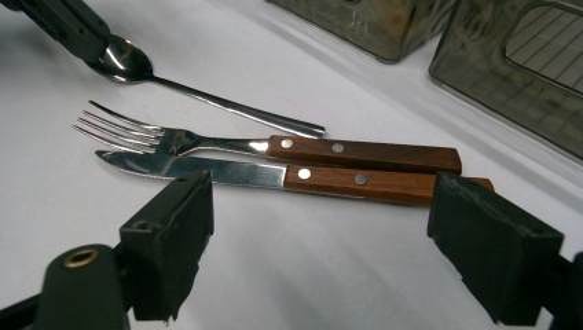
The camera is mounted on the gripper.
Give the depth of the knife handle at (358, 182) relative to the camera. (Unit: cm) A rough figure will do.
Looks like 14 cm.
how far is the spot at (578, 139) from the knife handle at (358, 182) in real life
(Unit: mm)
approx 113 mm
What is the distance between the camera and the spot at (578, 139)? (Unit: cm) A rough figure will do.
15 cm or so.
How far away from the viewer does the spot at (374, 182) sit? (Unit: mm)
It's 141 mm away.
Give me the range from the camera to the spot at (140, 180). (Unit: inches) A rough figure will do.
Somewhere near 6 in.
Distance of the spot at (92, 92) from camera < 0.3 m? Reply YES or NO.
YES
